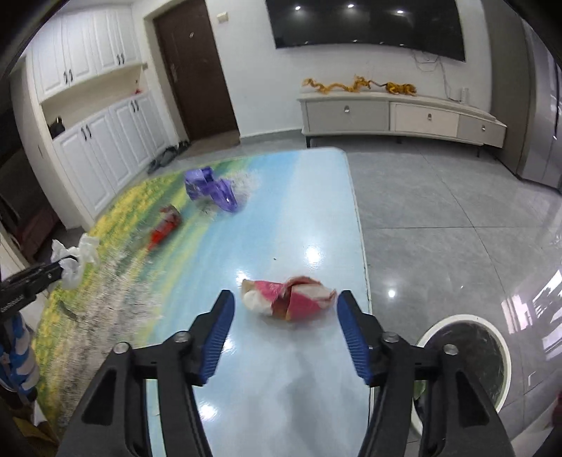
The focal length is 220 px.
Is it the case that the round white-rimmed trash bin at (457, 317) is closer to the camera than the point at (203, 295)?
No
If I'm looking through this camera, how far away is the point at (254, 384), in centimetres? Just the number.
13.2
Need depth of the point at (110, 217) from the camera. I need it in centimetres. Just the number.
38.7
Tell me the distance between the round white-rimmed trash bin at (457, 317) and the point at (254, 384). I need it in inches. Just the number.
14.8
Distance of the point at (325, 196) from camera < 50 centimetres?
Yes
